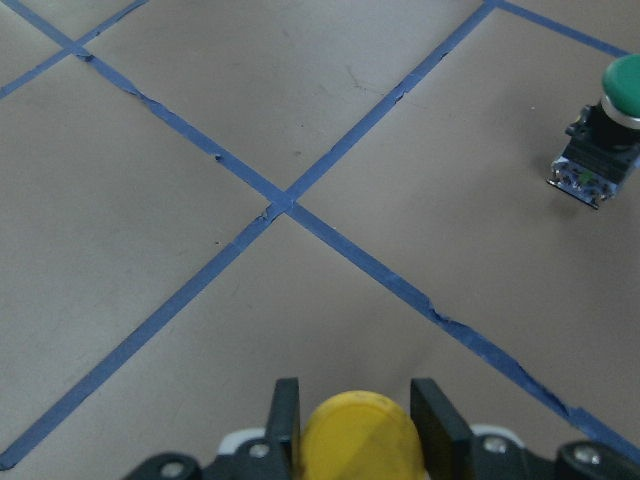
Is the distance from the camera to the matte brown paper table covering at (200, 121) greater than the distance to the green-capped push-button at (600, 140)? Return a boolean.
true
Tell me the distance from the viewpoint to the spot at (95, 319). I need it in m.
0.258 meters
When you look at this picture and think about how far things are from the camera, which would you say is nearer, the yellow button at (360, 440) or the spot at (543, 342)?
the yellow button at (360, 440)
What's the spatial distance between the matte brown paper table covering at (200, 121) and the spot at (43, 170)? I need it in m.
0.110 meters
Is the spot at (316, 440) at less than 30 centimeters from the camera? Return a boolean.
true
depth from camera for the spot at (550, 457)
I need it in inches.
8.1 inches
